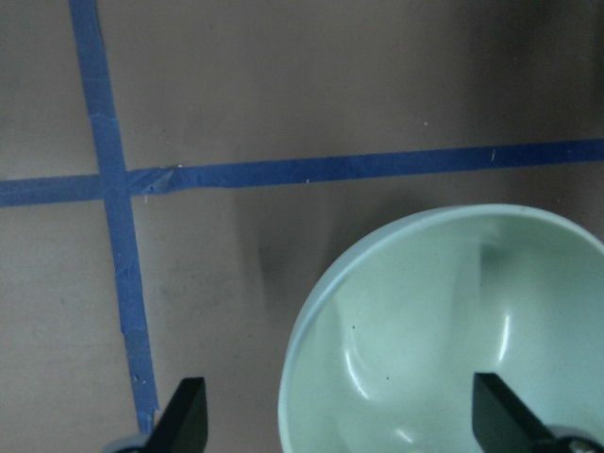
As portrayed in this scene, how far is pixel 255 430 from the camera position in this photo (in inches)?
8.17

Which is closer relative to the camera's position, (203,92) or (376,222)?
(203,92)

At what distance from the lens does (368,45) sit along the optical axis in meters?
0.17

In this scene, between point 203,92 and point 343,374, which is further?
point 343,374

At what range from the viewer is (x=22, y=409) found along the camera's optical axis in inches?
7.39

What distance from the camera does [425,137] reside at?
0.612ft

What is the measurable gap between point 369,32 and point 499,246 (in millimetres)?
101

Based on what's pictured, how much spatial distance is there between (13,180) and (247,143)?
9.0cm

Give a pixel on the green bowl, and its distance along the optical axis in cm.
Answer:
(453, 340), 20.5 cm

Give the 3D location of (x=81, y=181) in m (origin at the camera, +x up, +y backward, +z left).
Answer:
(0.017, -0.170, 0.086)

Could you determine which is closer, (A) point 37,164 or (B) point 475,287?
(A) point 37,164

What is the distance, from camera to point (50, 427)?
19.1 centimetres

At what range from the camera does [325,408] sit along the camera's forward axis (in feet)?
0.60

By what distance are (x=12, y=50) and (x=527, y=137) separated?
0.681 ft

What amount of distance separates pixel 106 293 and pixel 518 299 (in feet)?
0.58

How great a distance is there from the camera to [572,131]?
0.20 m

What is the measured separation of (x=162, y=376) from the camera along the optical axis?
0.636 ft

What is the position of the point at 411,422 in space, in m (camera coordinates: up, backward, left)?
(-0.092, -0.206, -0.051)
